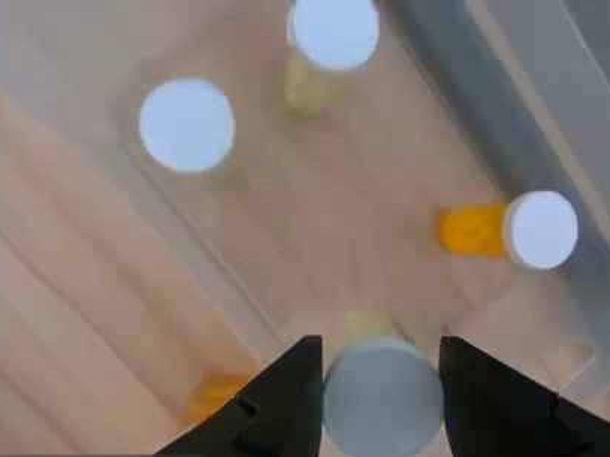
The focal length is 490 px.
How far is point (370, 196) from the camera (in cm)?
22.3
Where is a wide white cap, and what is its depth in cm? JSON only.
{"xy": [332, 24], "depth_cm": 14.6}
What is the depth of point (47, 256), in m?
0.203
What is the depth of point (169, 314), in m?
0.216
